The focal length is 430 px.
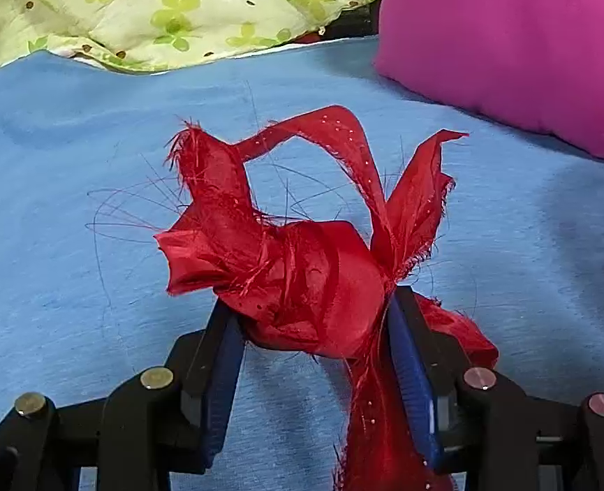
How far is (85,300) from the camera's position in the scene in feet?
0.943

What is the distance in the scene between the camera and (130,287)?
296 mm

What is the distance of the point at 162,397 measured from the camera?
76mm

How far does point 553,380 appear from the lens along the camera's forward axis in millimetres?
212

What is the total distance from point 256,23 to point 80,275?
0.659 meters

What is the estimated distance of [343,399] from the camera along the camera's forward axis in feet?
0.732

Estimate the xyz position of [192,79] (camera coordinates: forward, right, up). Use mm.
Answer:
(578, -163, 239)

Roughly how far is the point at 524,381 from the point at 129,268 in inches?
11.11

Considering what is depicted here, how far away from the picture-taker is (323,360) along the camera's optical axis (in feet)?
0.792

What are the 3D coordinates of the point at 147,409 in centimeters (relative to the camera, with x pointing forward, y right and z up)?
(7.2, -2.8, -3.1)

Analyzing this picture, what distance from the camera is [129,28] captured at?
0.705m

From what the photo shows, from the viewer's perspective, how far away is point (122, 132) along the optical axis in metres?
0.480

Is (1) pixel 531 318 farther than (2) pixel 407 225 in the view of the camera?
Yes

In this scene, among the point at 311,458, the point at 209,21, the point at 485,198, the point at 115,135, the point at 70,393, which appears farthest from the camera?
the point at 209,21

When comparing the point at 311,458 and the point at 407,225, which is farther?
the point at 311,458

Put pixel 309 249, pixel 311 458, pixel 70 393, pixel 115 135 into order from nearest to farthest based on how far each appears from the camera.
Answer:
pixel 309 249
pixel 311 458
pixel 70 393
pixel 115 135

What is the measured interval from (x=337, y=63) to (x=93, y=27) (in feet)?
1.650

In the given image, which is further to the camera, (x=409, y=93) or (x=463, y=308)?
(x=409, y=93)

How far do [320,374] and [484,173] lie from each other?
24.1 centimetres

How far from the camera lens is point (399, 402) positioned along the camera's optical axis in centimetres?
10.3

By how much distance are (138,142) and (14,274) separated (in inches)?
8.43

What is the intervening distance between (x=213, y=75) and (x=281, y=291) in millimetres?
561

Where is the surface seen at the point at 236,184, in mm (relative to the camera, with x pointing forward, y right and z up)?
(105, -16, 15)
